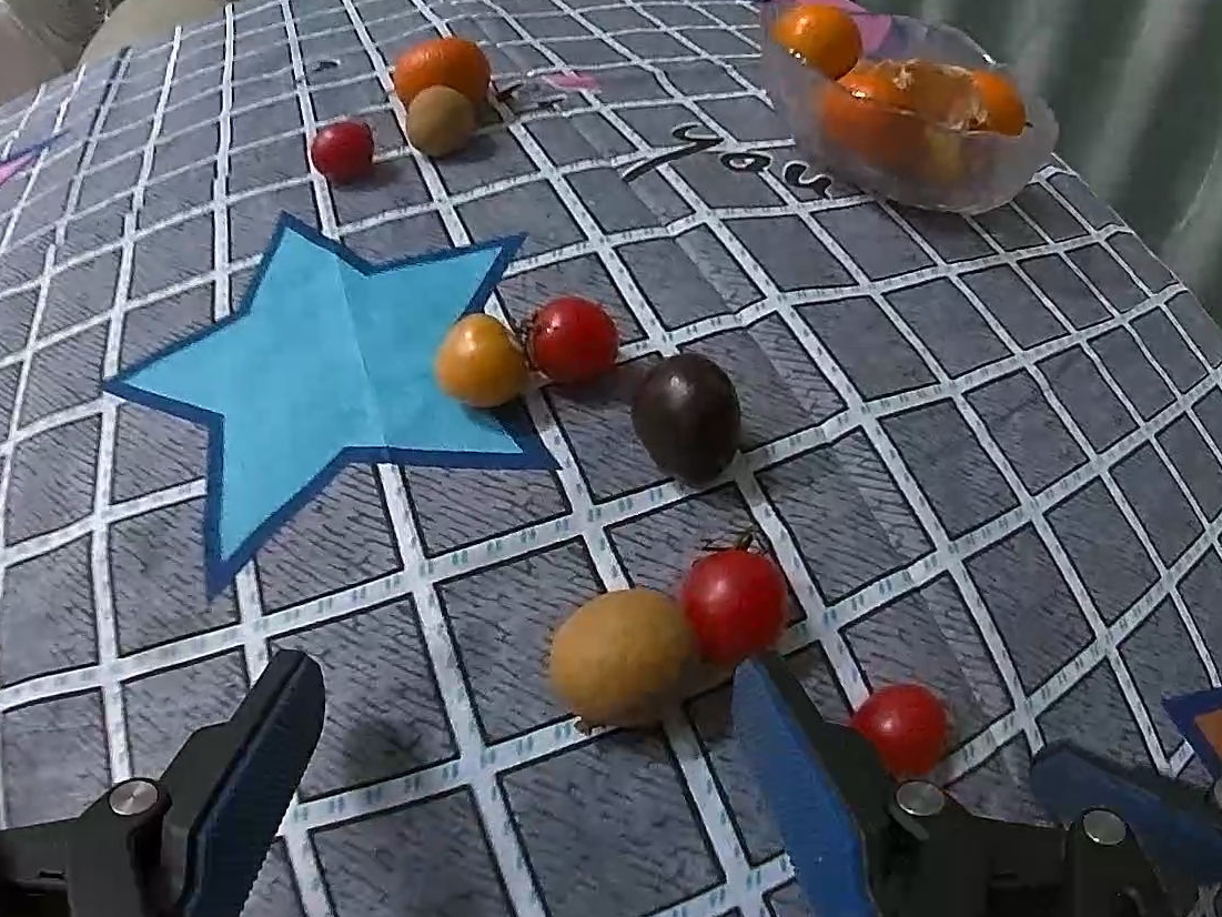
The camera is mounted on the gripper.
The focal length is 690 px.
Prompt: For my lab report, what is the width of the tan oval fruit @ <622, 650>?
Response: 0.025m

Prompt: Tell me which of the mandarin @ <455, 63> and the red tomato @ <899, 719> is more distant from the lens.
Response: the mandarin

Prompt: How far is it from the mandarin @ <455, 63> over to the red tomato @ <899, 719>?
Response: 0.256m

